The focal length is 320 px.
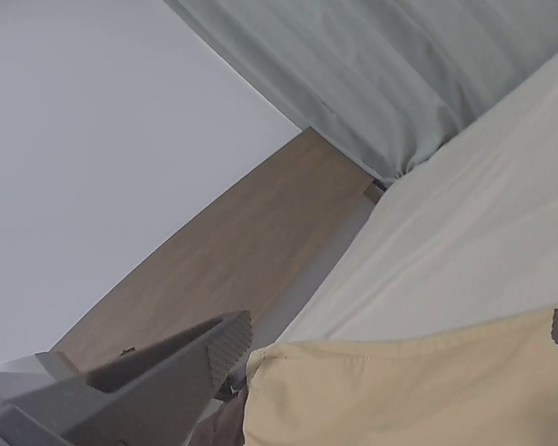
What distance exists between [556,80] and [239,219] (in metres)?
1.079

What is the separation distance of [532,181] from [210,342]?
1.369ft

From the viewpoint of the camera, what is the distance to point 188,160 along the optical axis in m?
1.353

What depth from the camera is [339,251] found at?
129.8 centimetres

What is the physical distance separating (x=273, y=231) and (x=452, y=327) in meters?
0.955

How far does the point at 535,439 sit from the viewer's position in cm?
13.8

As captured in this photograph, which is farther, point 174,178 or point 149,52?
point 149,52

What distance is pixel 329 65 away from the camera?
119.1 cm

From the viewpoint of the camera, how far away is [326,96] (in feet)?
4.261

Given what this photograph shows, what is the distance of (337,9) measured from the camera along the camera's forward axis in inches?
38.68

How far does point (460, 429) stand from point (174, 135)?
1402 mm

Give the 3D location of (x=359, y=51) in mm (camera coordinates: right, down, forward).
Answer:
(267, -624, 1056)

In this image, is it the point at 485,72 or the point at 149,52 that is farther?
the point at 149,52

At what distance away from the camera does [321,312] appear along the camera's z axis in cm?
83.5

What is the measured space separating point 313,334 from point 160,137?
1016mm

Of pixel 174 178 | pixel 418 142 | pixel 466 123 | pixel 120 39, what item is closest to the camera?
pixel 466 123

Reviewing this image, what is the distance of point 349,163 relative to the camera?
4.647 feet

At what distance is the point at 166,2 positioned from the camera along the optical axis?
156.6cm

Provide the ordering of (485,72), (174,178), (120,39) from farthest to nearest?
(120,39) > (174,178) > (485,72)

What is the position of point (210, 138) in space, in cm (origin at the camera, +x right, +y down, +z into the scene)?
(-30.7, -35.0, 141.5)

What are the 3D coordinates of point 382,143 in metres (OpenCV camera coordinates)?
(0.417, -0.326, 1.266)

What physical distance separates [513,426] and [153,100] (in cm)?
158.3

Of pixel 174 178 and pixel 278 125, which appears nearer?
pixel 174 178
